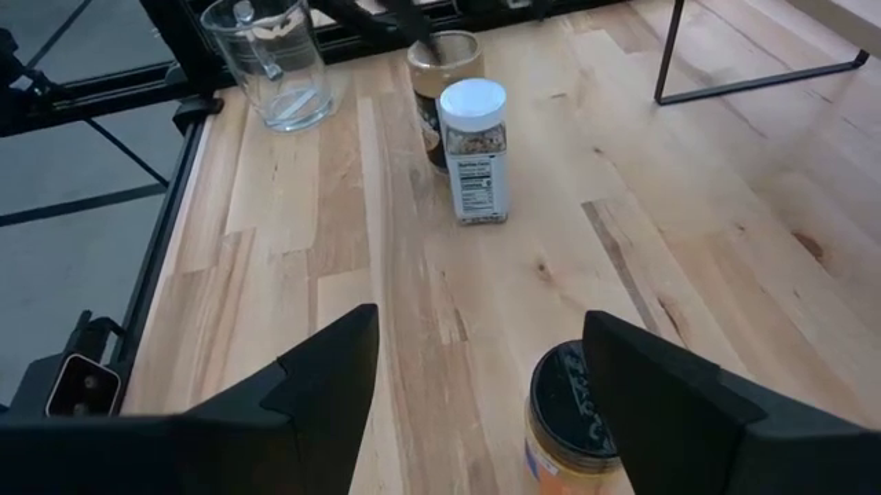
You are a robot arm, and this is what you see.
Were the photo printed and hung upside down on a wall, which of the black-lidded jar @ (571, 411) or the white-lidded jar @ (474, 149) would be seen nearer the ceiling?
the black-lidded jar
If both were the same real size, which would look bigger in the photo: the black-lidded jar @ (571, 411) or the white-lidded jar @ (474, 149)?
the black-lidded jar
